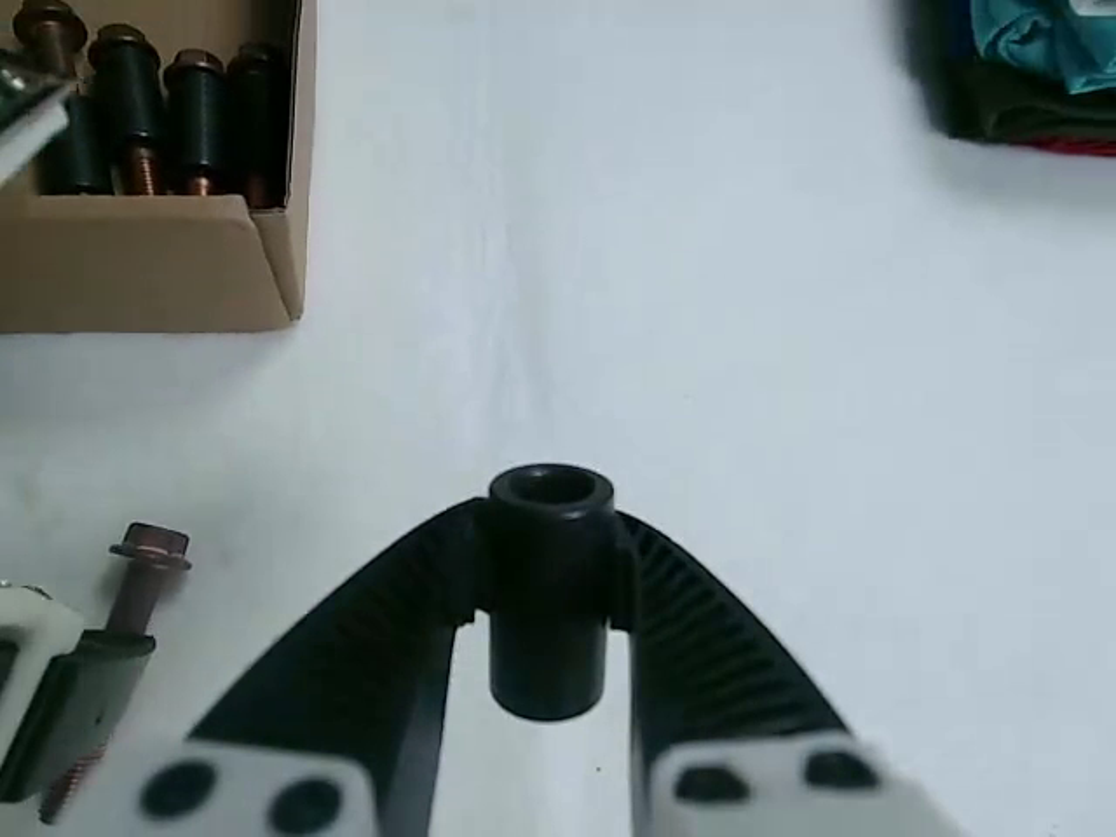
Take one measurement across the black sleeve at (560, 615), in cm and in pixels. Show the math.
Actual size ≈ 4.2 cm
Endpoints: (553, 465), (566, 719)
Size in pixels = √((566 - 553)² + (719 - 465)²) = 254 px
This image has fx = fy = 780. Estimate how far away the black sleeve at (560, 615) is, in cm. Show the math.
Depth = focal length · actual size / size in pixels = 780 · 4.2 / 254 = 12.9 cm
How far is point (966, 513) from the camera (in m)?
0.265
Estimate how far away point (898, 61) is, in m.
0.329
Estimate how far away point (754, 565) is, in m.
0.247
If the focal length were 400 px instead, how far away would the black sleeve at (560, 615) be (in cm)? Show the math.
Depth = focal length · actual size / size in pixels = 400 · 4.2 / 254 = 6.6 cm
